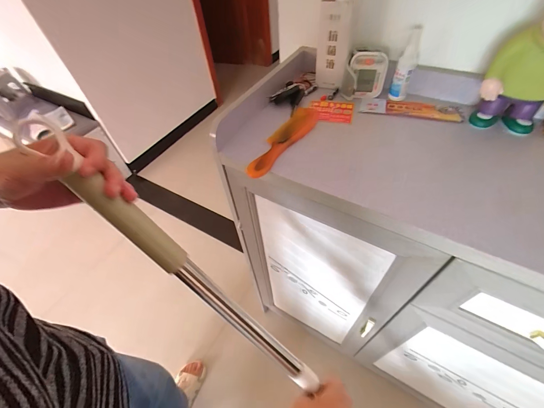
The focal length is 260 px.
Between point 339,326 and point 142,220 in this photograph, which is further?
point 339,326

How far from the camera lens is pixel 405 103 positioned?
1.693 ft

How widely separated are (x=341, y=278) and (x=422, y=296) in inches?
6.16

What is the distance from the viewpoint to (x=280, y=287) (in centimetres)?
80.9

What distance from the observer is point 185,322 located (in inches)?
44.50

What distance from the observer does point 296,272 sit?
26.48 inches

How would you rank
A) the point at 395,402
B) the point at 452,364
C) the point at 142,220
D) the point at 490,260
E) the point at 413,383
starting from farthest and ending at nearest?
1. the point at 395,402
2. the point at 413,383
3. the point at 452,364
4. the point at 490,260
5. the point at 142,220

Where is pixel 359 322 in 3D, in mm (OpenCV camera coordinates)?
(224, 302, 670)

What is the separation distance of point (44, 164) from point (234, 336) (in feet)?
3.477

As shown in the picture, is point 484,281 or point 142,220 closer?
point 142,220

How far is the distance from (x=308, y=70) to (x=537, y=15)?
0.388 m

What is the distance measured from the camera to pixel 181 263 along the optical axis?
0.310m

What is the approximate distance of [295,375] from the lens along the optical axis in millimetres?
394

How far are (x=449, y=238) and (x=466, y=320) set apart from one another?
0.629 ft

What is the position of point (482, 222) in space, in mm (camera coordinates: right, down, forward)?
(275, 24, 342)

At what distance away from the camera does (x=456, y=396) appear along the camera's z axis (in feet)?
2.207

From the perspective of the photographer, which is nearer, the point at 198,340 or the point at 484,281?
the point at 484,281

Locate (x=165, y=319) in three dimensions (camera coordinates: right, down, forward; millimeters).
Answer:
(-458, 496, 1124)

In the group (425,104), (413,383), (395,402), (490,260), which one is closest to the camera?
(490,260)

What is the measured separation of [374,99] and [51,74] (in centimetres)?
184.5

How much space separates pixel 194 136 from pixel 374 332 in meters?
1.621

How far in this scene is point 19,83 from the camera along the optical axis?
1623 millimetres

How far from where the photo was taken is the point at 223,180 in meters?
0.524
